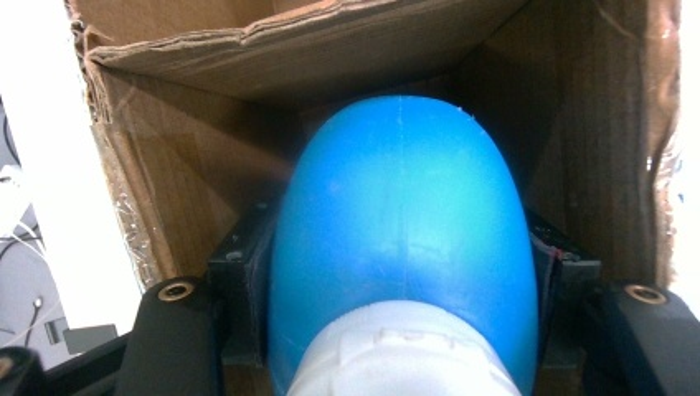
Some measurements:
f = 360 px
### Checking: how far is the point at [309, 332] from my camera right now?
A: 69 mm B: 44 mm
A

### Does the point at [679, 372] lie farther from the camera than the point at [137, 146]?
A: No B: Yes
A

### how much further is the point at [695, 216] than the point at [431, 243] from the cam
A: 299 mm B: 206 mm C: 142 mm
C

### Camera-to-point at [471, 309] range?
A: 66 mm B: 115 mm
A

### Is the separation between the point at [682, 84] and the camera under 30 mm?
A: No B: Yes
A

